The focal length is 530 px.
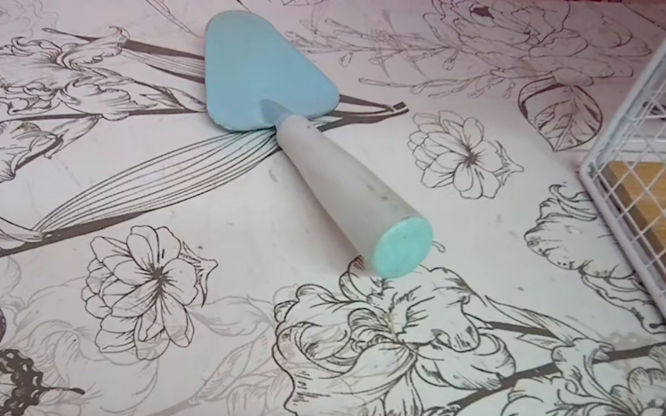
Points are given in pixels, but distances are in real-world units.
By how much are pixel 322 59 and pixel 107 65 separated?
0.131 meters

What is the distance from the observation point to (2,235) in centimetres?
20.6

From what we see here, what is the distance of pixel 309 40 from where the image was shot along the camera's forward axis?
351mm

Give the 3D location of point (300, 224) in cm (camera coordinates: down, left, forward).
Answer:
(0.7, 1.7, 24.3)

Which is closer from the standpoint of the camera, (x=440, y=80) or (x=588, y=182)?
(x=588, y=182)

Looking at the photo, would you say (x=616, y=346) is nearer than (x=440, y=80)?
Yes

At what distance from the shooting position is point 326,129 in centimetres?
29.4

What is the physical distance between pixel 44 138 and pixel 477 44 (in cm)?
27.4

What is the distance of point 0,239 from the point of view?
0.204 m

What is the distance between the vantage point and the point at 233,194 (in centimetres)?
24.9

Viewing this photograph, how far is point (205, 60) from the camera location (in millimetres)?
321

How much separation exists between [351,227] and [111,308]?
0.099 metres

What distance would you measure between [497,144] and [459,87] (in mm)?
49

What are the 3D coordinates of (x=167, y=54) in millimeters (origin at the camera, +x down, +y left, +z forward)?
(-88, 104, 320)

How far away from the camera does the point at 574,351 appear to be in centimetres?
22.2

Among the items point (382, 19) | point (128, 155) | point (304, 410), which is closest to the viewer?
point (304, 410)

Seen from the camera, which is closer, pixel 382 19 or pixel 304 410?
pixel 304 410

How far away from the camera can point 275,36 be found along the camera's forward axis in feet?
1.043

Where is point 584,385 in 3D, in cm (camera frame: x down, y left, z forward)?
(6.3, -8.9, 21.2)

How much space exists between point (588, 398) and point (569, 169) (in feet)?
0.414

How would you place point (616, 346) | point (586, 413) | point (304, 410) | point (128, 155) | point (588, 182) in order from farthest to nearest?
point (588, 182)
point (128, 155)
point (616, 346)
point (586, 413)
point (304, 410)

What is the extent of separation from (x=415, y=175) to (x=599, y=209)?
0.084m

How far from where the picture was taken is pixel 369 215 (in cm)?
20.6
